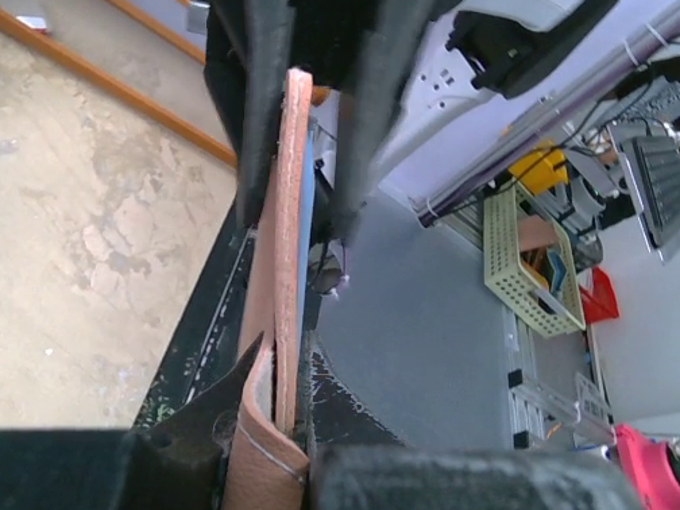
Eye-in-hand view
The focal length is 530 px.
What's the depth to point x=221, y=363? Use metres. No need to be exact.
Approximately 0.57 metres.
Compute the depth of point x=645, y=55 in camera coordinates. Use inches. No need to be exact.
Approximately 29 inches.
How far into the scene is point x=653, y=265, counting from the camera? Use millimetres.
Somewhere near 3276 millimetres.
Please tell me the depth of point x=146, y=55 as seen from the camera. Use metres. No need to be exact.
It's roughly 0.74 metres from the lens.
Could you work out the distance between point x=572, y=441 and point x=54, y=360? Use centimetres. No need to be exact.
Just about 88 centimetres.
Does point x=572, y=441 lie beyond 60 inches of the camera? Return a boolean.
false
